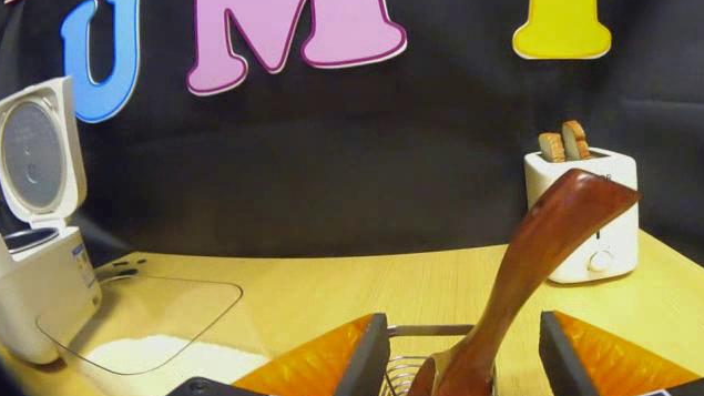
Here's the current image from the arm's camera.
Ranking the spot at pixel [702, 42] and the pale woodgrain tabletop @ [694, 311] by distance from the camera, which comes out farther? spot at pixel [702, 42]
